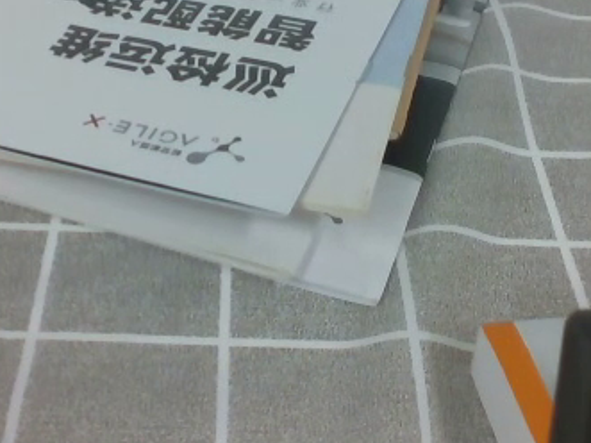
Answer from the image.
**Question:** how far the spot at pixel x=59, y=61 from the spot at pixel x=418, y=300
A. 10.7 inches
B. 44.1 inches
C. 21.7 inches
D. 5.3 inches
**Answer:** D

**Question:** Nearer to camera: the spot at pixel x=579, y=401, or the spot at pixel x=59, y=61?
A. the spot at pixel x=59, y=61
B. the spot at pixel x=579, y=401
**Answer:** B

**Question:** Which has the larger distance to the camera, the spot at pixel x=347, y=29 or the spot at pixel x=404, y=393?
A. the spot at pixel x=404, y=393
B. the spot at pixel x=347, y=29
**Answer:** B

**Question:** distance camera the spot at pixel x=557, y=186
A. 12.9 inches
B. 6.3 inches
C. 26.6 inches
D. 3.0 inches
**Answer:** A

